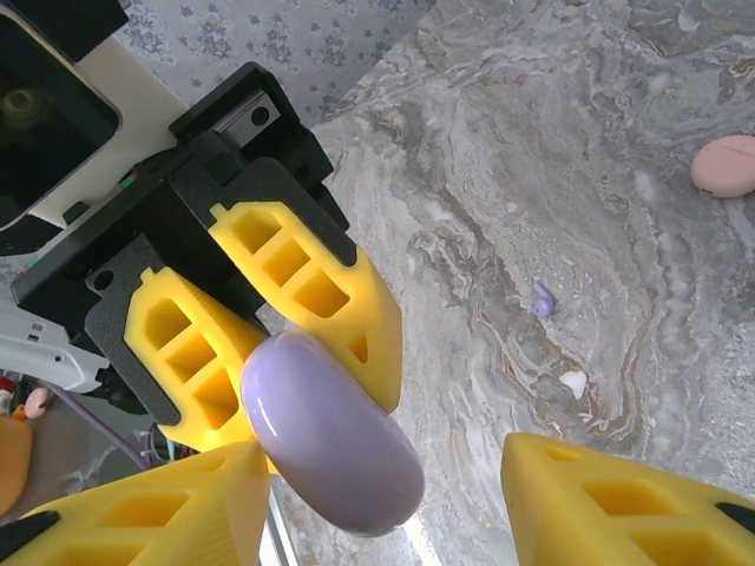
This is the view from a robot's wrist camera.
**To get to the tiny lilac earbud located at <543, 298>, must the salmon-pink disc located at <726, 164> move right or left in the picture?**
Left.

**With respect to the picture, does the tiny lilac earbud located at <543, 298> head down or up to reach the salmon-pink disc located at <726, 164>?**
Up.

